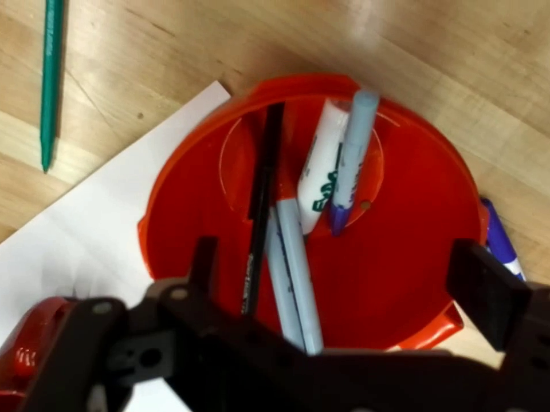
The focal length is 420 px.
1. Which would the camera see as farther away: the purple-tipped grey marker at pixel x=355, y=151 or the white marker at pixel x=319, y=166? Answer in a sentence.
Between the purple-tipped grey marker at pixel x=355, y=151 and the white marker at pixel x=319, y=166, the more distant from the lens is the white marker.
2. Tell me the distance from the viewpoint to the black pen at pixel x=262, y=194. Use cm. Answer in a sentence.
The scene depth at the black pen at pixel x=262, y=194 is 20.1 cm.
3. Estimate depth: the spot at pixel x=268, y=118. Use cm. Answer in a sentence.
The scene depth at the spot at pixel x=268, y=118 is 20.4 cm.
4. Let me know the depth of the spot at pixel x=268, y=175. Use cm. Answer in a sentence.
As far as I can tell, the spot at pixel x=268, y=175 is 20.1 cm from the camera.
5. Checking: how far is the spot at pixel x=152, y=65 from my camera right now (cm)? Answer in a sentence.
Relative to the camera, the spot at pixel x=152, y=65 sits at a depth of 21.4 cm.
